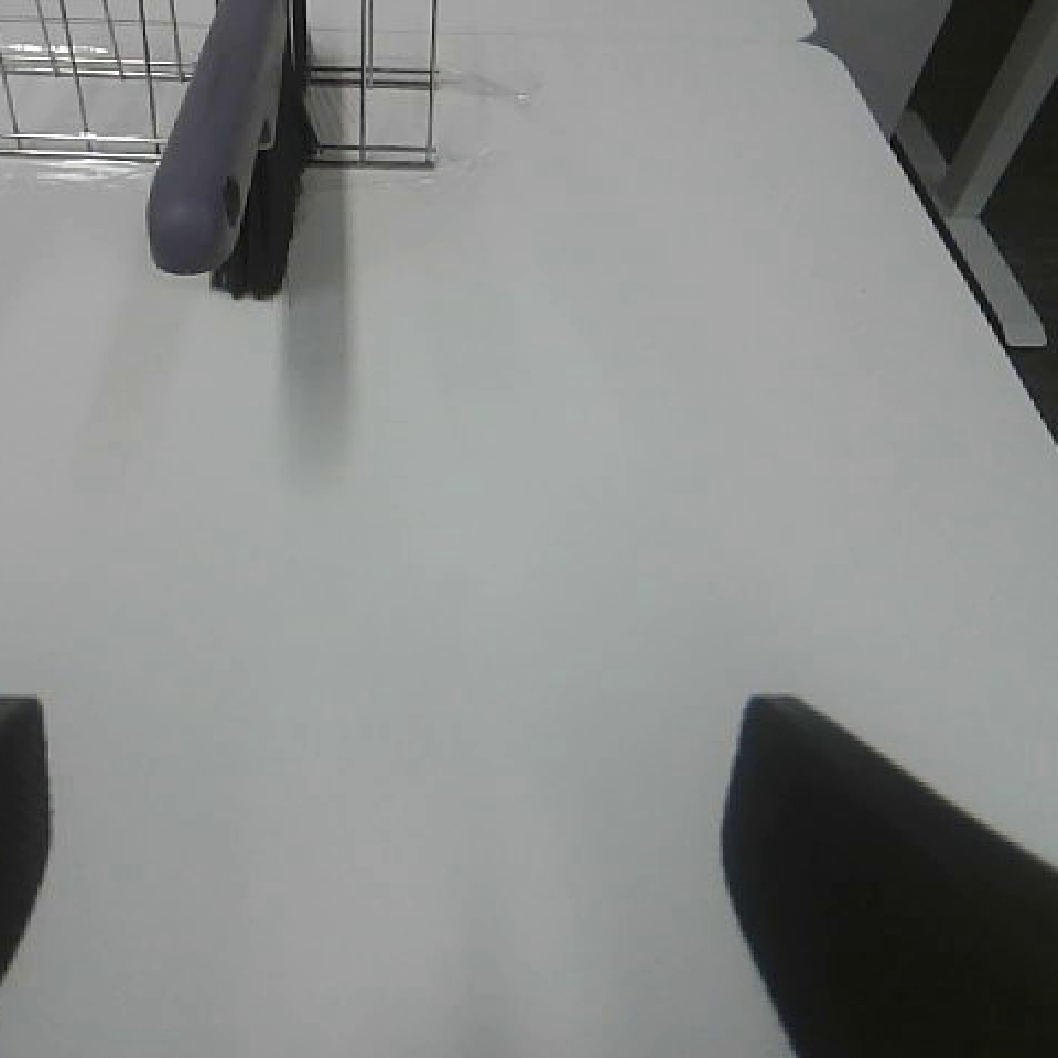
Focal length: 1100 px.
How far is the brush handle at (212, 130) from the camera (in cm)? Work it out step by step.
Real span: about 2.9 cm
Edges: (179, 119), (258, 147)
Apparent span = sqrt((258 - 179)^2 + (147 - 119)^2) = 84 px
Depth = focal length * real span / apparent span = 1100 * 2.9 / 84 = 38.0 cm
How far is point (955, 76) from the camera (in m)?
1.926
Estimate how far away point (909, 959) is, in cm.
8.6
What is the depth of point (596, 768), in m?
0.368
